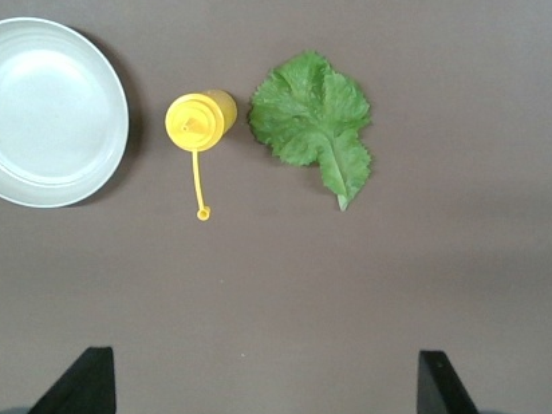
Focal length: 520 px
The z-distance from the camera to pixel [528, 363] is 61.0 cm.
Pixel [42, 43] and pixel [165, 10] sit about 13.3 cm from each other.
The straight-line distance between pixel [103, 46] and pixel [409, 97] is 32.9 cm.
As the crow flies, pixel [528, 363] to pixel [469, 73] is 35.1 cm.
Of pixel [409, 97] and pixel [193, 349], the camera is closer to pixel [409, 97].
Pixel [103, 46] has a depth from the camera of 54.9 cm.
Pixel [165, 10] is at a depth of 53.5 cm.
